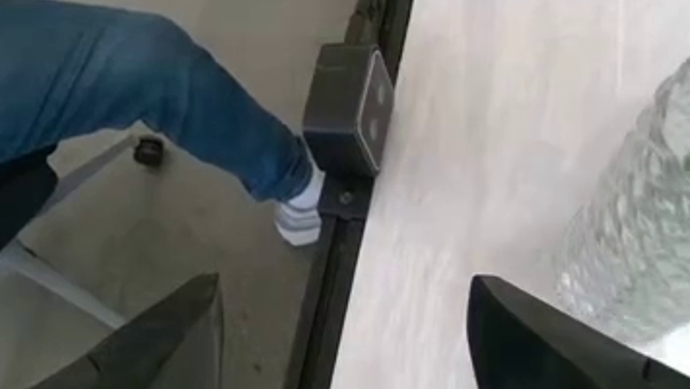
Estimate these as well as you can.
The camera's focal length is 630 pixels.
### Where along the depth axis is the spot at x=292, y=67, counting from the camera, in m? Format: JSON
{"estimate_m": 1.369}

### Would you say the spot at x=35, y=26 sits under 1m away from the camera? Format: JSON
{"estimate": true}

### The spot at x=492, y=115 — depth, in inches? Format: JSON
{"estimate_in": 12.1}

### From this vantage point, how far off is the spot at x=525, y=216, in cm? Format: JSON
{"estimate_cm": 28.5}

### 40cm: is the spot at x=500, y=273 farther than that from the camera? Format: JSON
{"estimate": false}

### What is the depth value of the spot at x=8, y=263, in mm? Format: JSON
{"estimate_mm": 1056}

